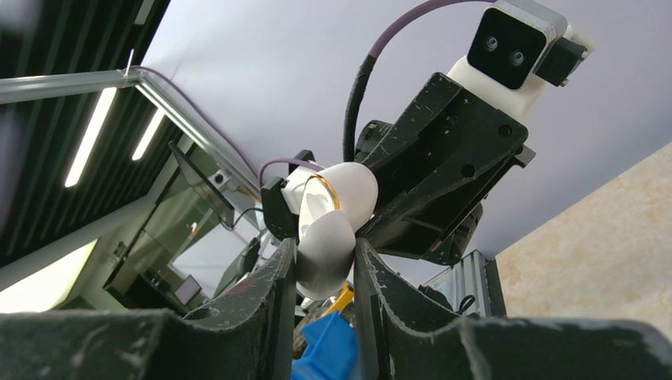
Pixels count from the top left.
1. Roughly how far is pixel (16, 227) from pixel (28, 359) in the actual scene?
404.4cm
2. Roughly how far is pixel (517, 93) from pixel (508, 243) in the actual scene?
65.3cm
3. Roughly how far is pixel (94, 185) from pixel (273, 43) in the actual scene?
359.4cm
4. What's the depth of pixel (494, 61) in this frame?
21.2cm
